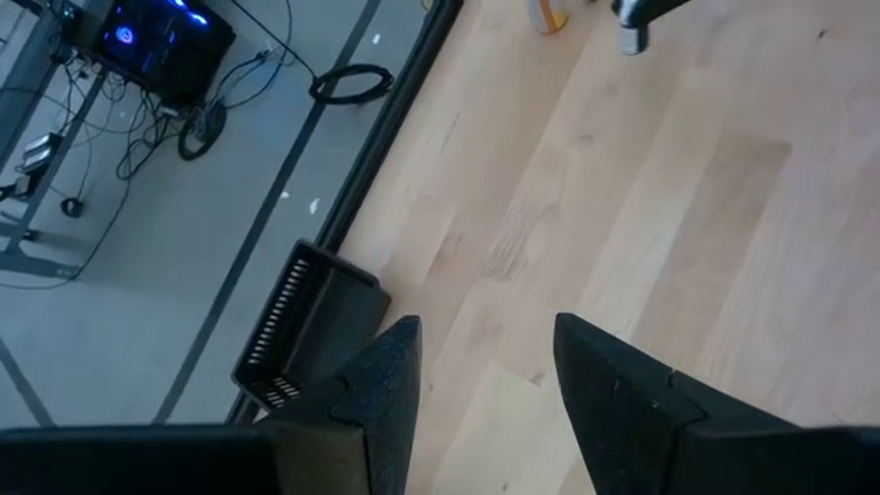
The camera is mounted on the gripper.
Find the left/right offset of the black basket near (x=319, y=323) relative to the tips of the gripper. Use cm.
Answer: Left: 14.1 cm.
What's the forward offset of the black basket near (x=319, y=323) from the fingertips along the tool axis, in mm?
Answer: 315 mm.
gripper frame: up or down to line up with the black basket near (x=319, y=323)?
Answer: Down.
